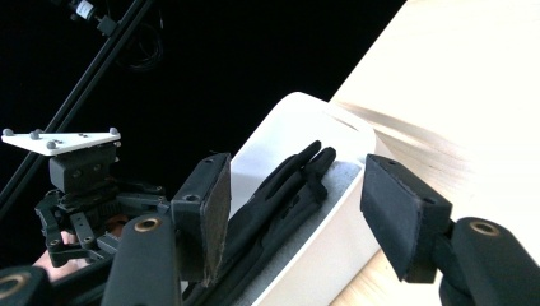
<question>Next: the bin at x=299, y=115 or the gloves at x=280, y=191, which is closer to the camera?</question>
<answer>The gloves</answer>
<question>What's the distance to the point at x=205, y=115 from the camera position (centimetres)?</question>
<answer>Roughly 100.3 centimetres</answer>
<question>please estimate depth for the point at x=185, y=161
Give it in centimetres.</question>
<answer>Roughly 103.0 centimetres</answer>
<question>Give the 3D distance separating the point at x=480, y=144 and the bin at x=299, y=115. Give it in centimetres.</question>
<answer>Roughly 20.2 centimetres</answer>
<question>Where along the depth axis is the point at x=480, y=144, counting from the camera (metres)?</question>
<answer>Roughly 0.247 metres</answer>
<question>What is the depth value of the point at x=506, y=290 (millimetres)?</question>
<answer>Roughly 48 millimetres</answer>
